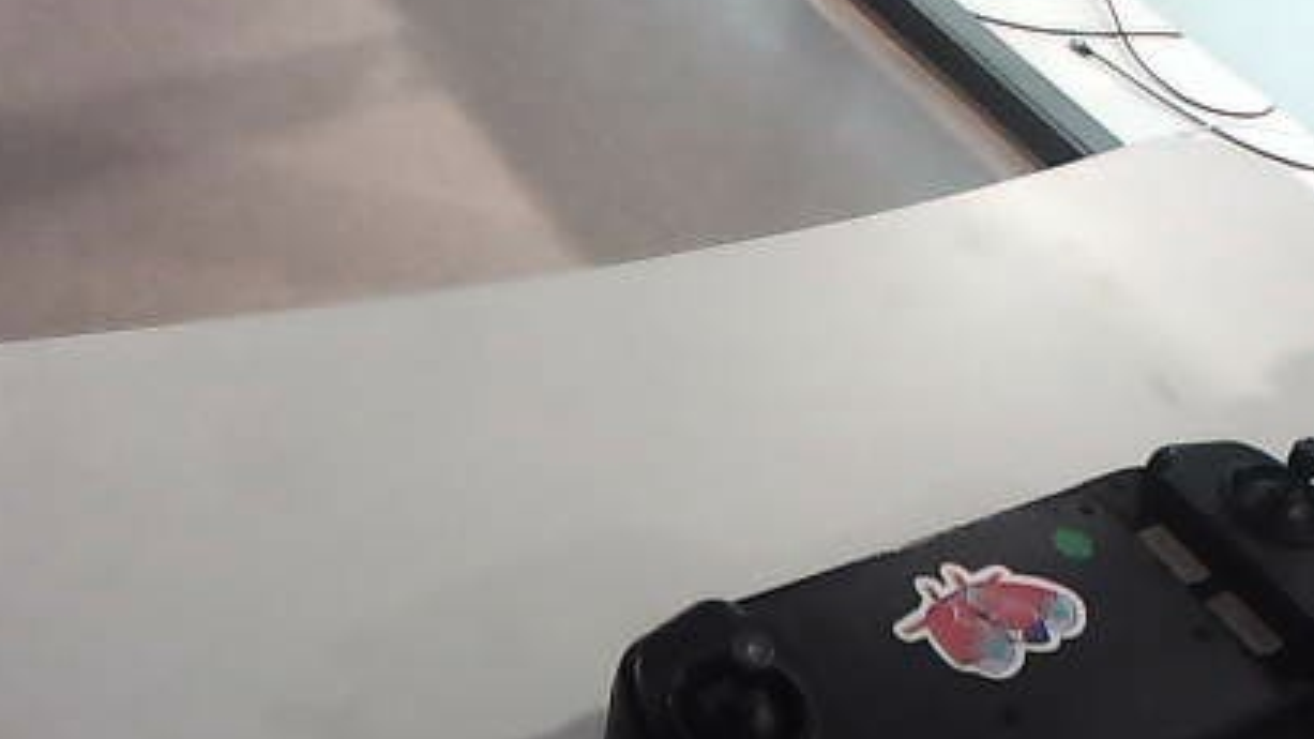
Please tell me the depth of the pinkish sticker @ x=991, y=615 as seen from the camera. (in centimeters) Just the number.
34.7

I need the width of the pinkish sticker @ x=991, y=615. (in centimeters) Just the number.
3.6

